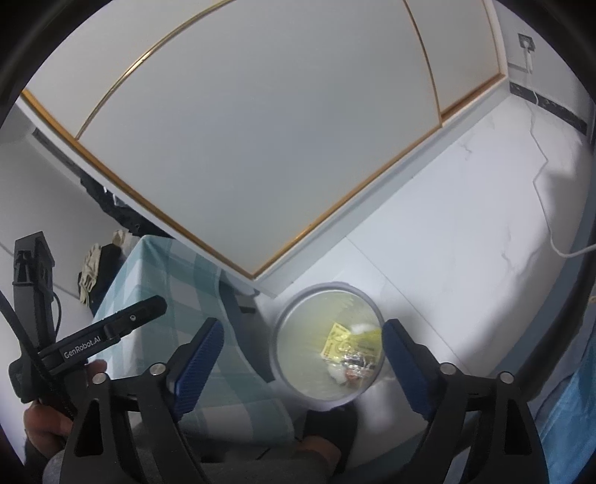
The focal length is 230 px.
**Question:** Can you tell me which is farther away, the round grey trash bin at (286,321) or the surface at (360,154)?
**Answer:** the surface at (360,154)

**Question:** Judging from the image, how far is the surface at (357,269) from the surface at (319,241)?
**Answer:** approximately 13.3 centimeters

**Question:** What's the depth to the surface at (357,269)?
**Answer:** approximately 61.5 centimeters

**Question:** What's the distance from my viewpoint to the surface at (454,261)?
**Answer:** approximately 48.9 centimeters

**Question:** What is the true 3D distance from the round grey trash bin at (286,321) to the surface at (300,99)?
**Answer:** approximately 40.8 centimeters

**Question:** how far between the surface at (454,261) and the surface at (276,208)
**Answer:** approximately 45.8 centimeters

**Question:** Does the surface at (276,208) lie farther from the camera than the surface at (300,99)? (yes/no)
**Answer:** yes

